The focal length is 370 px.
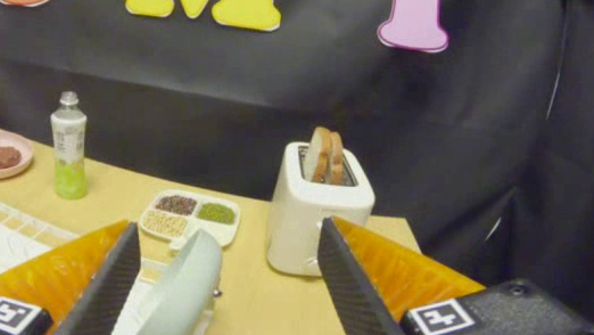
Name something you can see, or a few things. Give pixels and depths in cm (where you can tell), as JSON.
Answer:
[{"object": "white toaster", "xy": [313, 211], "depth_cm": 47.7}, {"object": "bottle", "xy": [68, 148], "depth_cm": 52.8}, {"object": "pale green plate", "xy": [165, 318]}, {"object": "divided dish", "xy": [189, 217], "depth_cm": 61.1}]

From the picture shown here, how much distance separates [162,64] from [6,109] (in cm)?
49.0

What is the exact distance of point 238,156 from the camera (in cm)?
81.5

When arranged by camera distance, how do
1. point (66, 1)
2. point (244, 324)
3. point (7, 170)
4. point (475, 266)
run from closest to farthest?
point (244, 324)
point (7, 170)
point (66, 1)
point (475, 266)

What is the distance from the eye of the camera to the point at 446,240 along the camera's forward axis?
93.4cm

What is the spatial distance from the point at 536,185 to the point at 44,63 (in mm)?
1255

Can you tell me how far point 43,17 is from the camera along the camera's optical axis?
64.7 centimetres

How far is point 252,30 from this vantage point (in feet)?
2.288

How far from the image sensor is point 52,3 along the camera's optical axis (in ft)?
2.086

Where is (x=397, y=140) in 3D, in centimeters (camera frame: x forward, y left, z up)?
(81.2, -22.9, 6.0)

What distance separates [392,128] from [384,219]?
0.230 meters

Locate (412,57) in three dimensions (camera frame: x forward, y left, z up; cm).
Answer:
(73.3, -25.7, 25.6)

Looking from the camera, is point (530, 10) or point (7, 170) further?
point (530, 10)

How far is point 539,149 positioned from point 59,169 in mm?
1037

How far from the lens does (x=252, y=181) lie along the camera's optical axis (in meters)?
0.842

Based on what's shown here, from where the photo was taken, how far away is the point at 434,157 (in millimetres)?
830

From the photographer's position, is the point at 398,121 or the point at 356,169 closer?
the point at 356,169

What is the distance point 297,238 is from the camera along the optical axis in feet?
1.632
